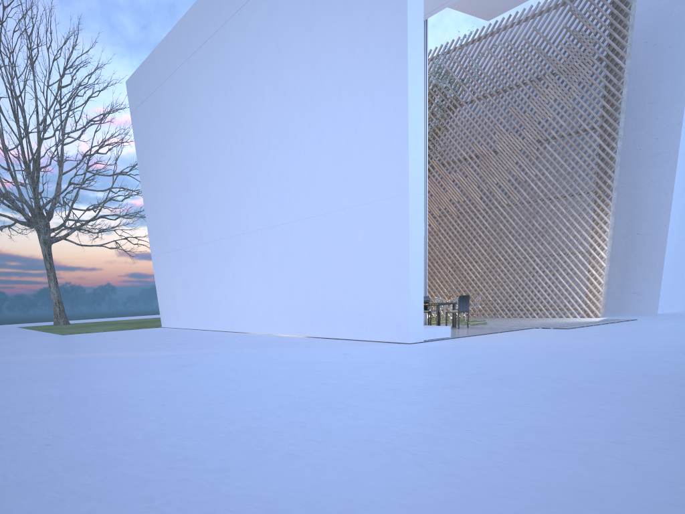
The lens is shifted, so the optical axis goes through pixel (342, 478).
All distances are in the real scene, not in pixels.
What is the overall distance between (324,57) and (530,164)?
12.6ft

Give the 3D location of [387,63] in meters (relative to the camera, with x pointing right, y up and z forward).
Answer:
(0.41, 3.80, 5.04)

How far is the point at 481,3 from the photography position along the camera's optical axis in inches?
278

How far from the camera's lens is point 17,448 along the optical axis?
2280mm

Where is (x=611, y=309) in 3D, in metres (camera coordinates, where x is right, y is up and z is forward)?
(4.30, 2.69, 8.78)

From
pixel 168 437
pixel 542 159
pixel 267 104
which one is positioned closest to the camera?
pixel 168 437

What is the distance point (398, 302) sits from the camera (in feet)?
18.5

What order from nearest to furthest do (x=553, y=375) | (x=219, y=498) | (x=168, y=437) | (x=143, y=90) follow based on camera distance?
1. (x=219, y=498)
2. (x=168, y=437)
3. (x=553, y=375)
4. (x=143, y=90)

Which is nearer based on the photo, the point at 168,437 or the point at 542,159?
the point at 168,437

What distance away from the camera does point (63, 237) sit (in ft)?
49.4

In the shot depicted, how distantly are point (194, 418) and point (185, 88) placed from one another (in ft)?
26.6

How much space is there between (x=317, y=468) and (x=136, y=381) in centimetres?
266

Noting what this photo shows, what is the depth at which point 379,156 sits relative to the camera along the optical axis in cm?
538

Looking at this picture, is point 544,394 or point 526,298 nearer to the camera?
point 544,394

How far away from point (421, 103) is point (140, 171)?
24.7 ft

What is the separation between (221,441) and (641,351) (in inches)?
141

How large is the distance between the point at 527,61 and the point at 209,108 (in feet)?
15.0

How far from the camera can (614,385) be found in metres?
2.96

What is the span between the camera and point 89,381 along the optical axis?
413cm

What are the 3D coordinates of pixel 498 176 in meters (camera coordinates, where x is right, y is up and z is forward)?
(2.41, 4.68, 8.53)

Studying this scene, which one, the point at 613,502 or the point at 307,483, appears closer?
the point at 613,502

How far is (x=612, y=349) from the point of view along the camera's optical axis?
4.47 meters

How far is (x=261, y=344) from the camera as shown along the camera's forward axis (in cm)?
648
